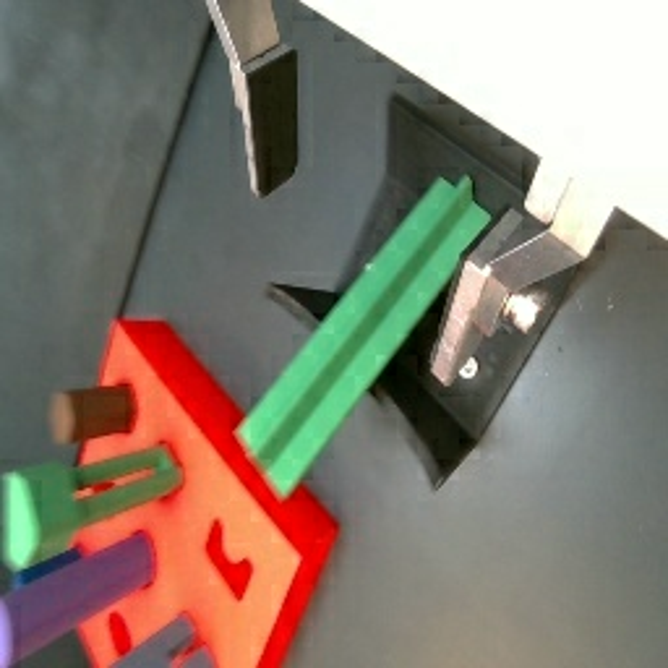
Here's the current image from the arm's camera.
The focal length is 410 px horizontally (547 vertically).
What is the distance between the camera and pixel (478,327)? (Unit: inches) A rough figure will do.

Estimated at 5 in.

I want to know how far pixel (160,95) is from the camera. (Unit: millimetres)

Somewhere near 362 mm.

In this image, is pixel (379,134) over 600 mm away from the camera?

no

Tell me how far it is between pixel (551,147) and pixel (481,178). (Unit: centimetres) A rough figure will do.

Straight line: 15 cm.

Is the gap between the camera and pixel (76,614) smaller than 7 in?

no

